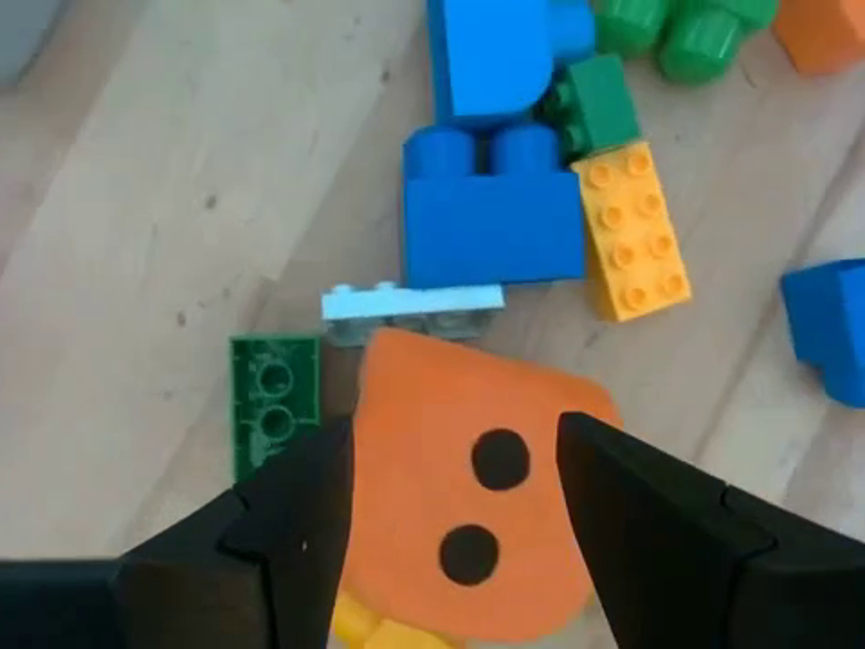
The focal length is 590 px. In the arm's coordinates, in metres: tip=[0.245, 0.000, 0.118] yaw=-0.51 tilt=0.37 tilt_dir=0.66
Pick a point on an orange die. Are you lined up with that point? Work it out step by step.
Orange die: pixel (474, 496)
Where the gripper would land: (412, 401)
Error right in the image ≈ 0.016 m
Error up in the image ≈ -0.025 m
Image right, in the arm's axes = (cos(yaw), sin(yaw)) = (cos(-0.51), sin(-0.51)) = (0.873, -0.488)
Image up, in the arm's axes = (-sin(yaw), cos(yaw)) = (0.488, 0.873)
Move = error right × image right + error up × image up = 0.016 × (0.873, -0.488) + (-0.025) × (0.488, 0.873) = (0.002, -0.030) m
New position = tip + move = (0.245, 0.000) + (0.002, -0.030) = (0.247, -0.030) m
Length of the move = √(0.002² + (-0.030)²) = 0.030 m
Lined up (within 0.02 m)? 0.030 ≥ 0.02, so no
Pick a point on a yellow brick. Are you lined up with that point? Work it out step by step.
Yellow brick: pixel (635, 229)
Where the gripper would land: (412, 401)
Error right in the image ≈ 0.094 m
Error up in the image ≈ 0.056 m
Image right, in the arm's axes = (cos(yaw), sin(yaw)) = (cos(-0.51), sin(-0.51)) = (0.873, -0.488)
Image up, in the arm's axes = (-sin(yaw), cos(yaw)) = (0.488, 0.873)
Move = error right × image right + error up × image up = 0.094 × (0.873, -0.488) + 0.056 × (0.488, 0.873) = (0.109, 0.003) m
New position = tip + move = (0.245, 0.000) + (0.109, 0.003) = (0.354, 0.003) m
Length of the move = √(0.109² + 0.003²) = 0.109 m
Lined up (within 0.02 m)? 0.109 ≥ 0.02, so no
